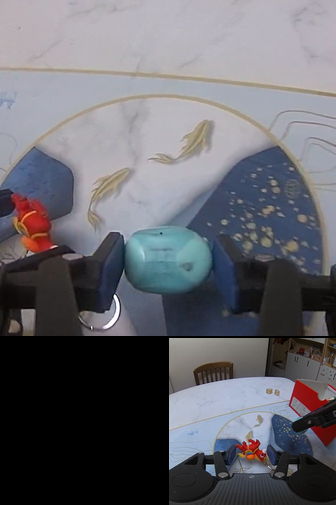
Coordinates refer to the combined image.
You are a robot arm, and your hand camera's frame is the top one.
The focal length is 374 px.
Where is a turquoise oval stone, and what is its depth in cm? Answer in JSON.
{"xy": [167, 259], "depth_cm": 12.2}
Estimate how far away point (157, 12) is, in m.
0.361
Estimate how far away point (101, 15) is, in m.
0.374
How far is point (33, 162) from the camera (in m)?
0.289
